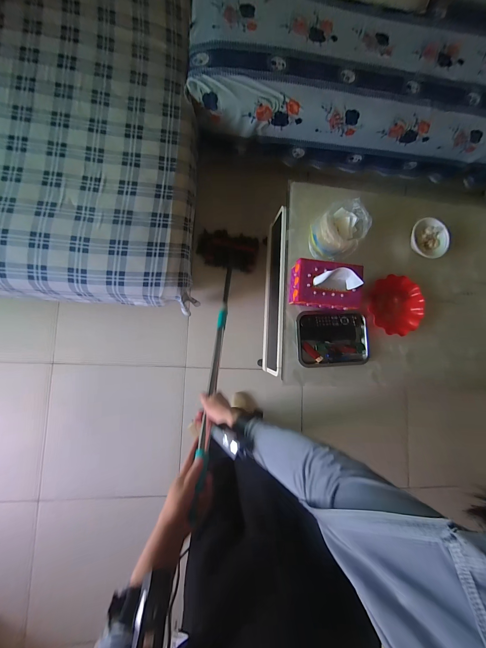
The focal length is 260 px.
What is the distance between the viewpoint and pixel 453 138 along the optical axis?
1120 mm

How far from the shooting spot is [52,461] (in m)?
1.200

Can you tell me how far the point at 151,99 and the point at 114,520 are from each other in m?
1.945

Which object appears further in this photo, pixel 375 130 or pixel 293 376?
pixel 375 130

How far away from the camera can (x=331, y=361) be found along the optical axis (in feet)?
2.864

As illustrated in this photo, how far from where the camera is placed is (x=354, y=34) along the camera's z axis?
1.041 meters

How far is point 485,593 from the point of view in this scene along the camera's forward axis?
0.136 metres

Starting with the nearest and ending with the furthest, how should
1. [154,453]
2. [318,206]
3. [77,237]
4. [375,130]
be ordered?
[77,237]
[318,206]
[375,130]
[154,453]

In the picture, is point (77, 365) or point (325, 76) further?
point (77, 365)

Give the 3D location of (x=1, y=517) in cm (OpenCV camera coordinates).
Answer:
(-131.7, 105.6, 139.1)

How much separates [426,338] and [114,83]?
159.6cm

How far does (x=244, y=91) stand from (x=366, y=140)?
1.854 ft

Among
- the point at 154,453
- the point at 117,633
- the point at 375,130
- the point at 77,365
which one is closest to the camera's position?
the point at 117,633

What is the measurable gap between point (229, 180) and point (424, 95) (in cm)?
87.2

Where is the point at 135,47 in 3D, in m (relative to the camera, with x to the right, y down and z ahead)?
(-0.390, -1.003, 0.925)

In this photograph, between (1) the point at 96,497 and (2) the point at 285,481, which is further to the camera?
(1) the point at 96,497

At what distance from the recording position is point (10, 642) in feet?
3.751

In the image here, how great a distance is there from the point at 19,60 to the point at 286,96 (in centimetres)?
91.8

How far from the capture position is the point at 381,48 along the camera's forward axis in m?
1.061

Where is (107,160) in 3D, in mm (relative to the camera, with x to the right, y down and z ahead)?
(-450, -545, 849)

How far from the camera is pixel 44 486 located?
116.1 centimetres

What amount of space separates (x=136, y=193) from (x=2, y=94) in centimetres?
52.3

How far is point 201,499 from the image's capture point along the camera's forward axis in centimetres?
45.8
